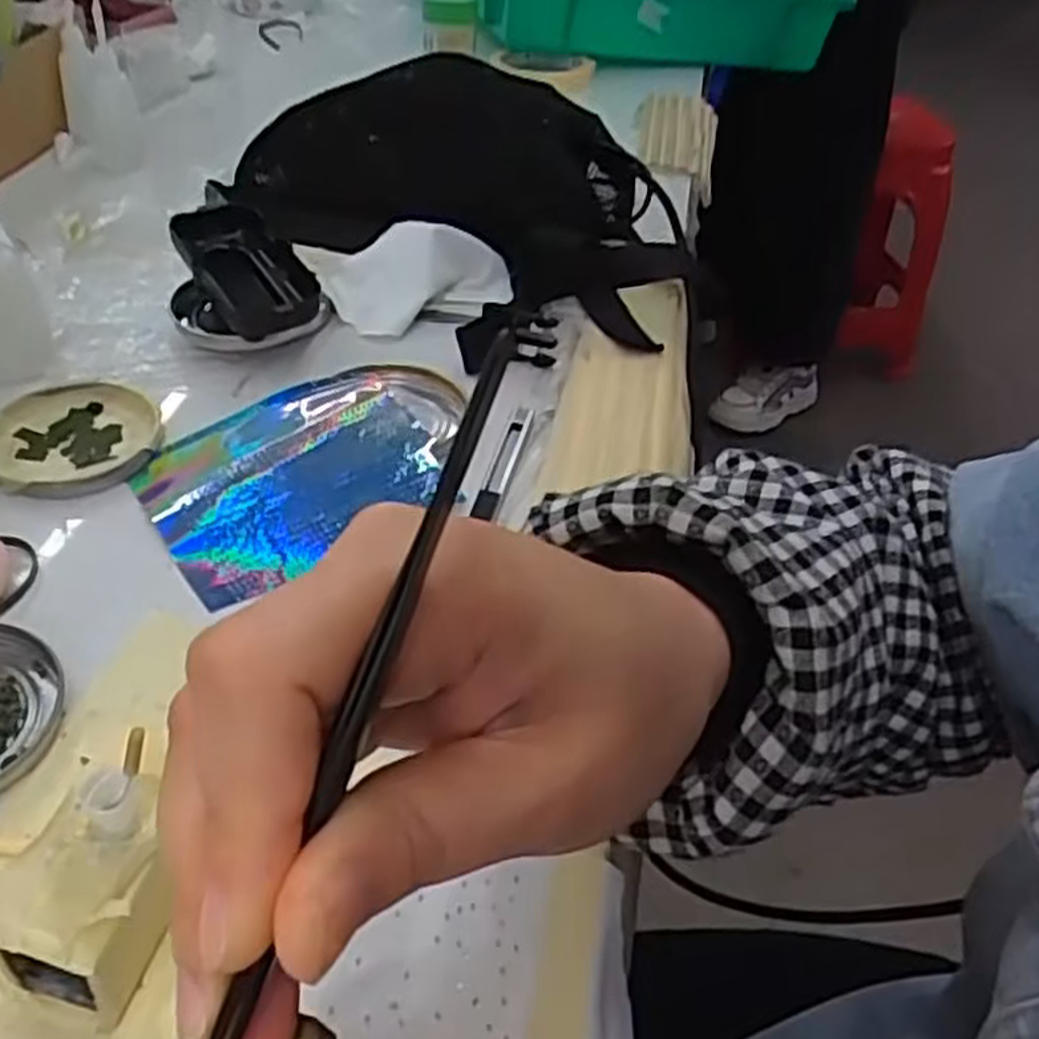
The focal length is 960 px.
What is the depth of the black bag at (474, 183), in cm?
61.5
